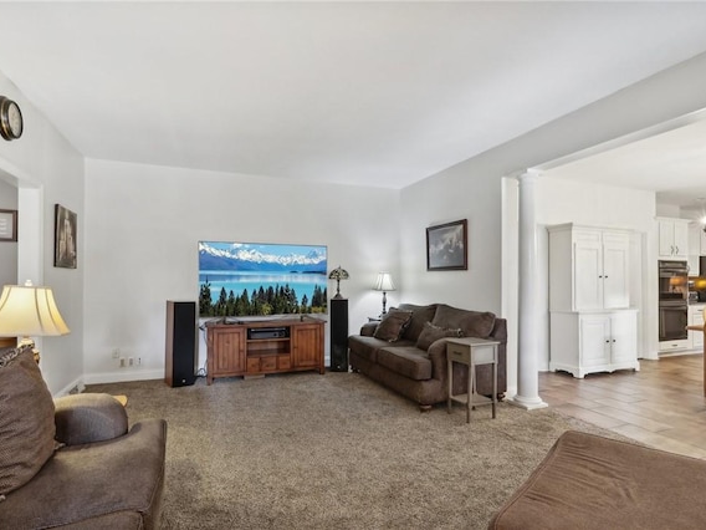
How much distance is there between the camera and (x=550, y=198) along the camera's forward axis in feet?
18.6

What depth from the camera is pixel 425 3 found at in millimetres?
2093

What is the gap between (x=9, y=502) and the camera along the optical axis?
133 cm

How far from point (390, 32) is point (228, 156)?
284cm

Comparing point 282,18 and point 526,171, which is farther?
point 526,171

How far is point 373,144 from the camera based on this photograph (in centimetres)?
431

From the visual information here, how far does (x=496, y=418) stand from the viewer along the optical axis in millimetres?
3637

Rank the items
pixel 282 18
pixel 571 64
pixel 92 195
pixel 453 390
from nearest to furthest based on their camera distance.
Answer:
pixel 282 18, pixel 571 64, pixel 453 390, pixel 92 195

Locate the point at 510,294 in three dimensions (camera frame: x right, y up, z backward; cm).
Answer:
(163, -30, -434)

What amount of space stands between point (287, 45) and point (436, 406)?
327cm

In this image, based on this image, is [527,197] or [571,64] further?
[527,197]

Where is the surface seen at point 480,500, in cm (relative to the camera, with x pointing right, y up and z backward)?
(69, -128, -228)

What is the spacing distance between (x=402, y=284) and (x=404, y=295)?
0.60ft

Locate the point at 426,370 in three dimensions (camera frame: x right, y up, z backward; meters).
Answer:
(0.67, -0.96, -3.81)

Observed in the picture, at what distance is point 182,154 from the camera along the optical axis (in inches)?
183

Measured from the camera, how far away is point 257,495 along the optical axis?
231 cm

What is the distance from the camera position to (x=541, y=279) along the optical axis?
19.0 ft

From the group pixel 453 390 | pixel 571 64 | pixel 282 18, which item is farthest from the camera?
pixel 453 390

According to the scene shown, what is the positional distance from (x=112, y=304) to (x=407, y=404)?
3.56m

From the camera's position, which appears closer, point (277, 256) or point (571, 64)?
point (571, 64)

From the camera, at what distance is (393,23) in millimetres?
2262

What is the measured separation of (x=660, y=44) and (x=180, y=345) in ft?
16.0

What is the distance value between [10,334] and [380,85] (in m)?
2.73
